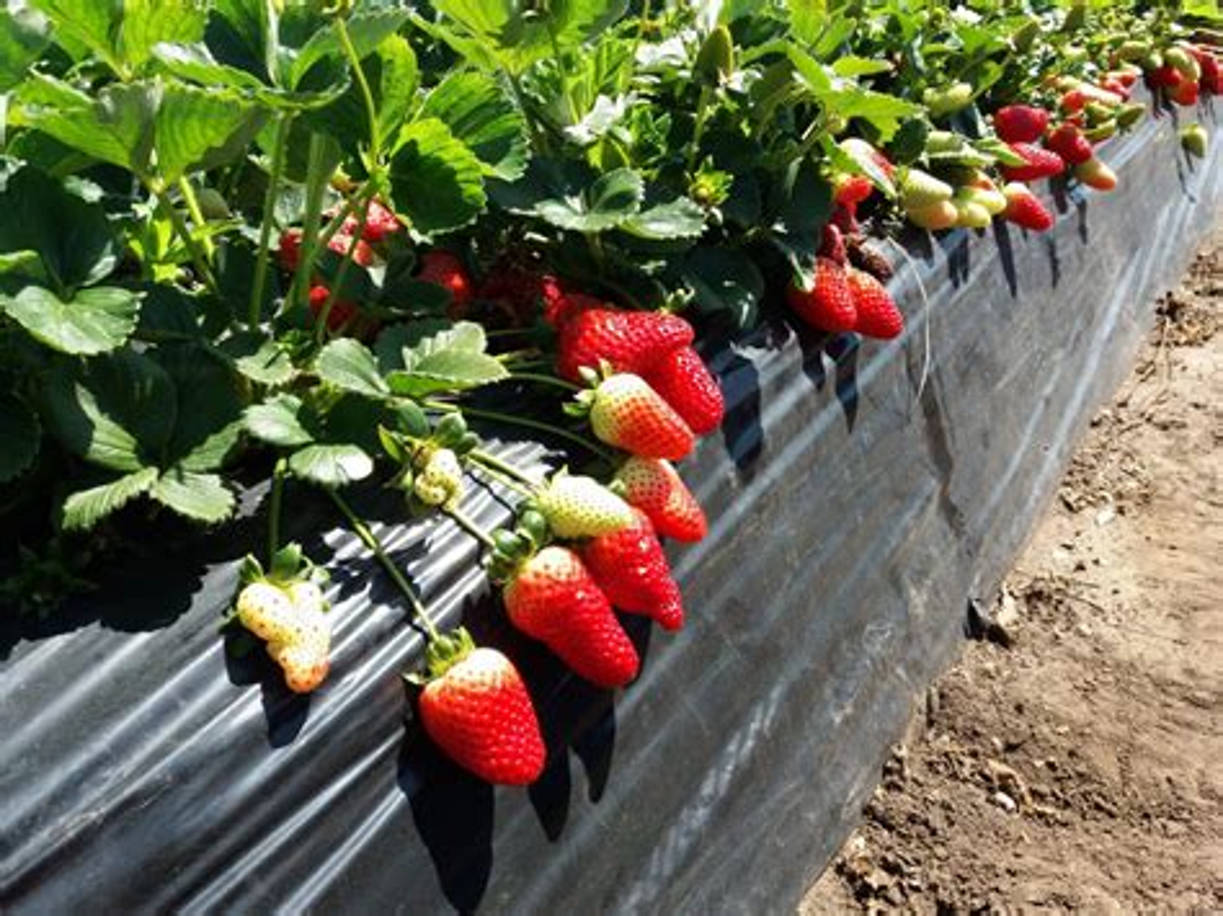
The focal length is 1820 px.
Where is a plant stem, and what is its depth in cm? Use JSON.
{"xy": [269, 218], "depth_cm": 60.6}
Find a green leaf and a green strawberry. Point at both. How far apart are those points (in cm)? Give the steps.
Green leaf: pixel (143, 125), depth ~ 52.8 cm
Green strawberry: pixel (581, 507), depth ~ 59.4 cm
Offset across the image ~ 16.9 cm
Depth offset = 59.4 - 52.8 = 6.6 cm
Straight-line distance = sqrt(offset across the image**2 + depth offset**2) = sqrt(16.9**2 + 6.6**2) = 18.1 cm
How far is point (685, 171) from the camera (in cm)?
76.3
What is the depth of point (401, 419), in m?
0.596
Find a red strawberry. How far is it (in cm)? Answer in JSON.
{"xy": [481, 713], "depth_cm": 56.3}
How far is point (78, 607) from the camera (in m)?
0.564
